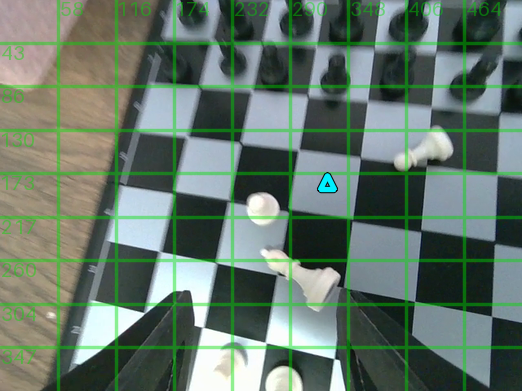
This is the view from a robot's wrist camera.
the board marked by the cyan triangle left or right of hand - Right
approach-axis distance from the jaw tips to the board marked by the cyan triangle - 77 millimetres
